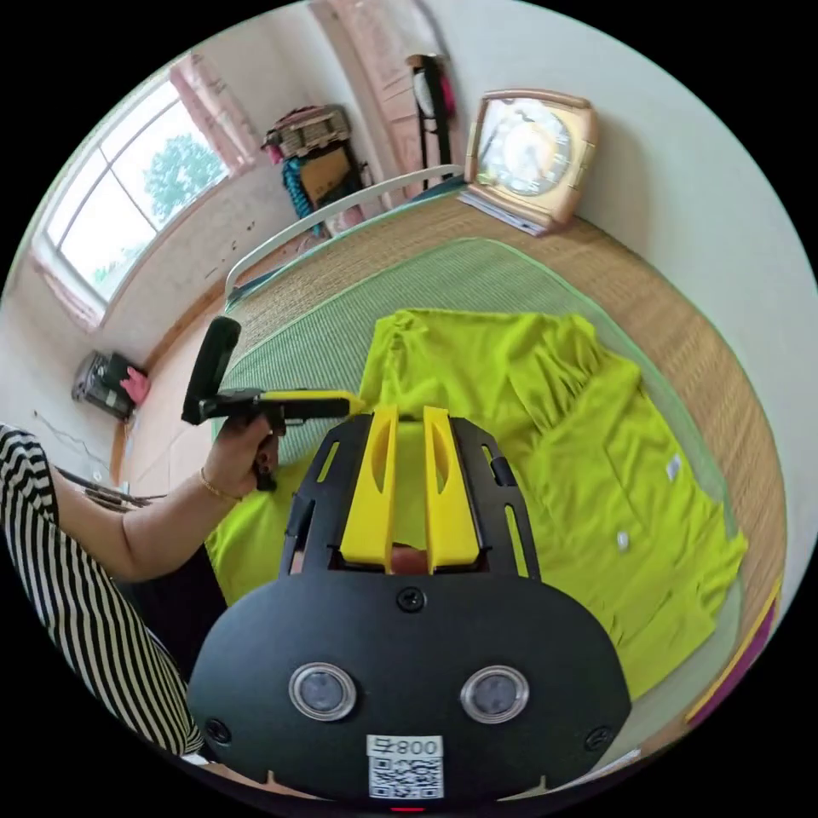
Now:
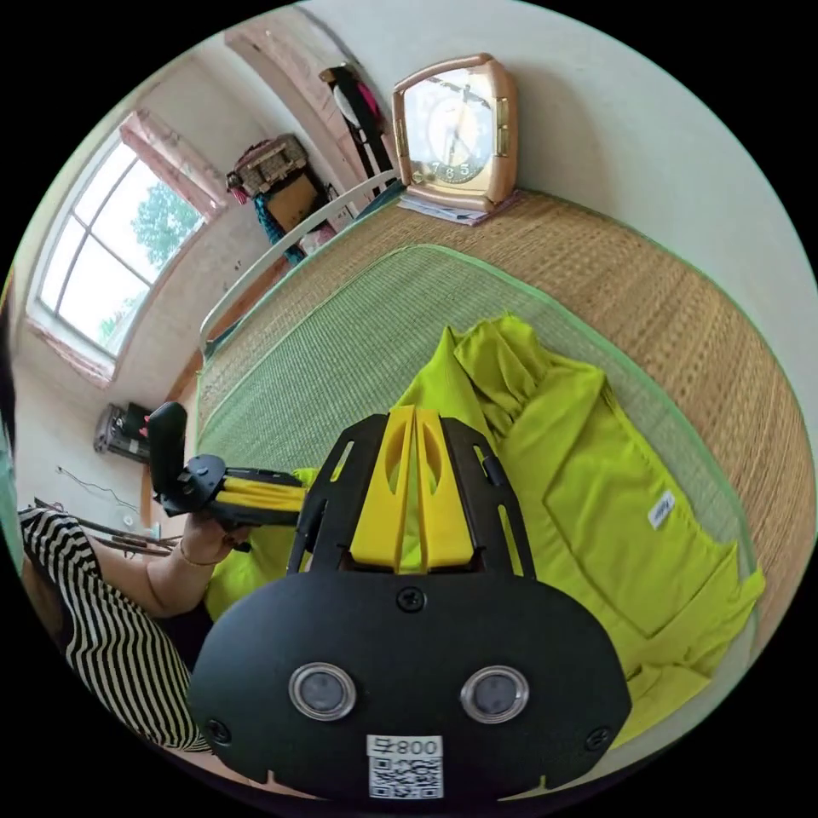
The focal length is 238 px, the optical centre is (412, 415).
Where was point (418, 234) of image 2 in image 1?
[485, 230]
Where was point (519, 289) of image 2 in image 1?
[578, 297]
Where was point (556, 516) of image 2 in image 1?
[612, 461]
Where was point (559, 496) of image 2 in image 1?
[613, 446]
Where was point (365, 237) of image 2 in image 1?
[427, 219]
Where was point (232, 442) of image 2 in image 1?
[271, 386]
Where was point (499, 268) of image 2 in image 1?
[561, 277]
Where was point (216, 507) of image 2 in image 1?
moved
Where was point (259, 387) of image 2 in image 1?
[312, 334]
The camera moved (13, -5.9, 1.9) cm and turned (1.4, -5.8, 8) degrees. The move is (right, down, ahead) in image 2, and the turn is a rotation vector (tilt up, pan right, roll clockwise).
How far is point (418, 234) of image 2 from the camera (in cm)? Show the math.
Same point in image 1: (485, 230)
Lens distortion: too large to triangulate
Estimated depth ≈ 39.2 cm
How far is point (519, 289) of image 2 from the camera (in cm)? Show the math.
Same point in image 1: (578, 297)
Lens distortion: too large to triangulate
Estimated depth ≈ 25.8 cm
